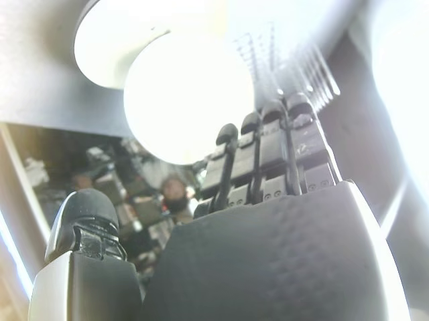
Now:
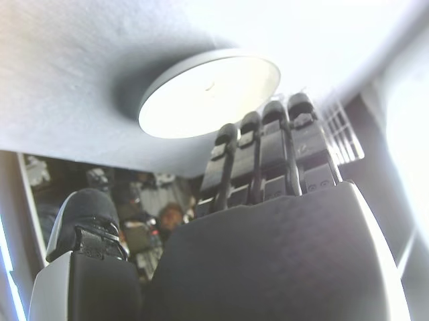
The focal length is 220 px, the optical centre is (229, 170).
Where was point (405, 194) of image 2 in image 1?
[396, 136]
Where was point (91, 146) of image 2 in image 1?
[57, 110]
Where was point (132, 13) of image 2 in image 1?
out of view
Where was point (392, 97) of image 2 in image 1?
[376, 30]
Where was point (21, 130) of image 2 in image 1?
out of view
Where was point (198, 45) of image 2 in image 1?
out of view
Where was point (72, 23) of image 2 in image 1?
out of view
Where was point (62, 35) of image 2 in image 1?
out of view
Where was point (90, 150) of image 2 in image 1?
[58, 115]
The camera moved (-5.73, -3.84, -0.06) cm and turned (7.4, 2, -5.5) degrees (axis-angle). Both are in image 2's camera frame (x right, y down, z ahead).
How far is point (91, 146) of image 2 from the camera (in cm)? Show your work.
Match in image 1: (57, 110)
Lens distortion: small
Corrected for the turn = (57, 110) rotated by (-7.4, -2, 5.5) degrees = (55, 122)
Shift in x = 55 - 91 = -36 px
Pixels from centre = 55 - 229 = -174 px
Depth = (focal length * move right - pixels from centre * move ahead) / shift = (220 * (-5.73) - (-174) * (-0.06)) / (-36) = (-1260.6 - 10.44) / (-36) = -1271.04 / (-36) = 35.3 cm
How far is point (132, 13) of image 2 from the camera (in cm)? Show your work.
Match in image 1: out of view, so can't triangulate
Depth by eye ~ 16.4 cm
